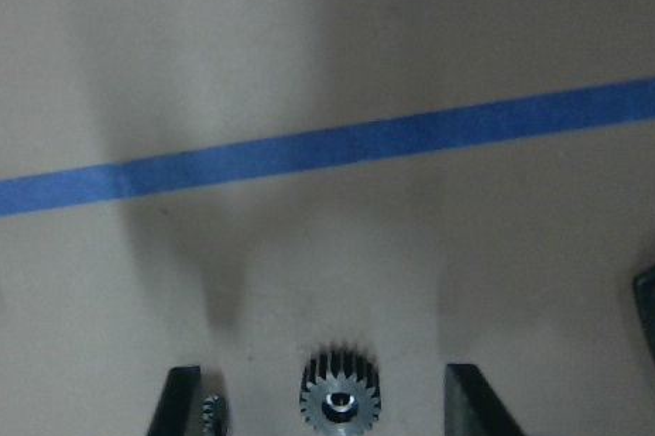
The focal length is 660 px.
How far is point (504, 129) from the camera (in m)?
0.16
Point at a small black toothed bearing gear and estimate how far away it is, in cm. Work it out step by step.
Pixel: (340, 383)
Edges: (299, 393), (379, 393)
Apparent size = 379 - 299 = 80 px
Actual size ≈ 2.2 cm
Distance = focal length × actual size / apparent size = 660 × 2.2 / 80 = 18.2 cm
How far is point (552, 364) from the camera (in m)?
0.18
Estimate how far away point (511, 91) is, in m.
0.16
